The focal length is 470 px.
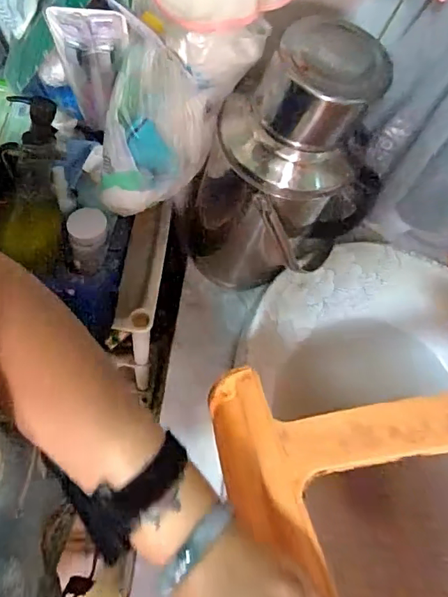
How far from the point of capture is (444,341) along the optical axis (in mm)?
765

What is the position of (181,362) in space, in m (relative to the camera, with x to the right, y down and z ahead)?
(-0.063, 0.078, 0.681)

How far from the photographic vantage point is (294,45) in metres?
0.399

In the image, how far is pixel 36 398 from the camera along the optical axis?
329 millimetres

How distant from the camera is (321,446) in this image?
423mm

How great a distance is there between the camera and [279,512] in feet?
1.323

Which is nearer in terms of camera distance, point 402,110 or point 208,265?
point 402,110

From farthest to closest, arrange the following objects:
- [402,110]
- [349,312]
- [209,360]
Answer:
[349,312], [209,360], [402,110]

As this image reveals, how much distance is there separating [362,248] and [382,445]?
378 millimetres

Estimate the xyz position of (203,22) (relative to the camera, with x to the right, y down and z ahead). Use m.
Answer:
(-0.014, -0.231, 0.359)

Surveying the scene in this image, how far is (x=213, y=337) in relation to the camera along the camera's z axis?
68.5cm

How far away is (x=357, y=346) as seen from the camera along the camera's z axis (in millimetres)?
799

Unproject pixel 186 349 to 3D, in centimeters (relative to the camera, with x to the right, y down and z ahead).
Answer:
(-5.6, 6.1, 68.6)

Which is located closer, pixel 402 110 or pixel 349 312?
pixel 402 110

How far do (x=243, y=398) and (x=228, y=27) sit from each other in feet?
1.101

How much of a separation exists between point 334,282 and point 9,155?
1.632 ft

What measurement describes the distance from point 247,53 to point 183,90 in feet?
0.223

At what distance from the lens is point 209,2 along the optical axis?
13.36 inches

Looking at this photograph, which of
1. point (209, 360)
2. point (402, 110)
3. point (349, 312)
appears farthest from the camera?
point (349, 312)

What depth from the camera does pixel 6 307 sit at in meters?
0.315

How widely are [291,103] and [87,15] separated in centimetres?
19.8

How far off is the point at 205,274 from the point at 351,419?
1.152 ft
